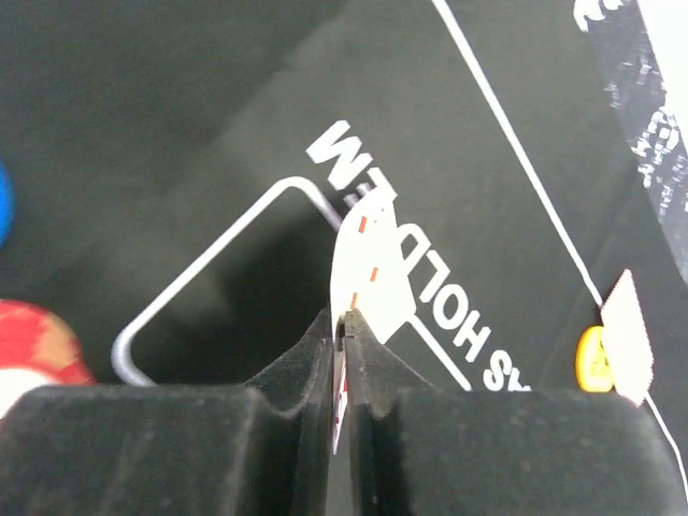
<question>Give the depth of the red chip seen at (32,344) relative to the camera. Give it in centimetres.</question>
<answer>Its depth is about 10.6 cm.</answer>
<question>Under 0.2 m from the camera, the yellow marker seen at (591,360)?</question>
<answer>no</answer>
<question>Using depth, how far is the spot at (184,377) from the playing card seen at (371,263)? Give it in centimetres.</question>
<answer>About 7.7 cm.</answer>
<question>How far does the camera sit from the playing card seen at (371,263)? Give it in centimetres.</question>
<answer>I'd estimate 16.1 cm.</answer>
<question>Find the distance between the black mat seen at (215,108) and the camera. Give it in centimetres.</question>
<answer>That's 14.8 cm.</answer>
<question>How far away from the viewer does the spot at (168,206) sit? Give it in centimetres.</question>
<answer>The depth is 13.9 cm.</answer>
